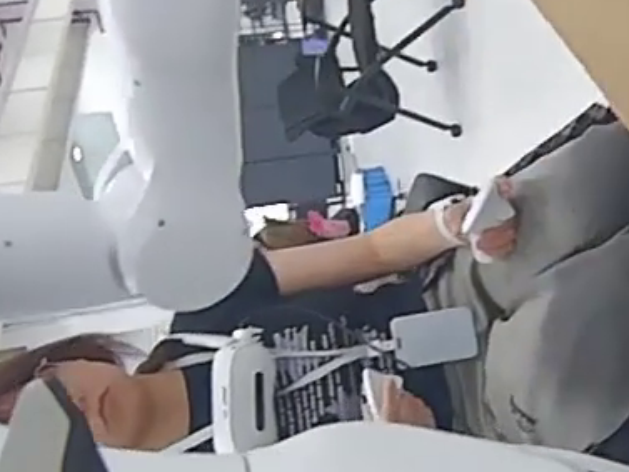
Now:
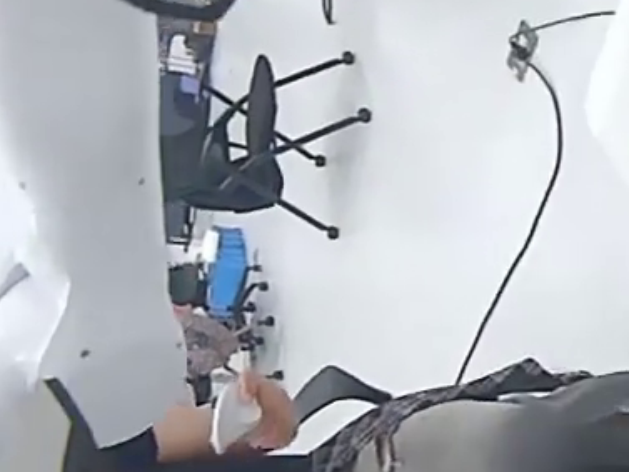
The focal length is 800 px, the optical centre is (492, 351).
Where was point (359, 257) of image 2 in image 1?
[483, 146]
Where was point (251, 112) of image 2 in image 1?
[354, 32]
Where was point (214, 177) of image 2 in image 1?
[332, 101]
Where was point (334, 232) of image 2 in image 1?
[456, 129]
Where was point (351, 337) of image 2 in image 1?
hidden
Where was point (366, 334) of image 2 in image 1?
hidden
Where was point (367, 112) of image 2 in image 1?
out of view
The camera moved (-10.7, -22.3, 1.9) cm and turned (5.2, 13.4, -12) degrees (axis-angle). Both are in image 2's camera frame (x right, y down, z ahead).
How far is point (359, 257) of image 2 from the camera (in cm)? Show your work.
In image 1: (483, 146)
Lens distortion: small
With the camera's turn undone = (483, 146) rotated by (-5.2, -13.4, 12) degrees = (331, 201)
Disparity in y = 201 - 257 = -56 px
Pixels from centre = 201 - 351 = -150 px
Depth = (focal length × move down - pixels from centre × move ahead) / disparity = (800 × (-22.3) - (-150) × 1.9) / (-56) = (-17840 - (-285)) / (-56) = -17555 / (-56) = 313.5 cm
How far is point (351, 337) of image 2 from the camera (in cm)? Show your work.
In image 1: hidden, so can't triangulate
Depth ≈ 317.2 cm
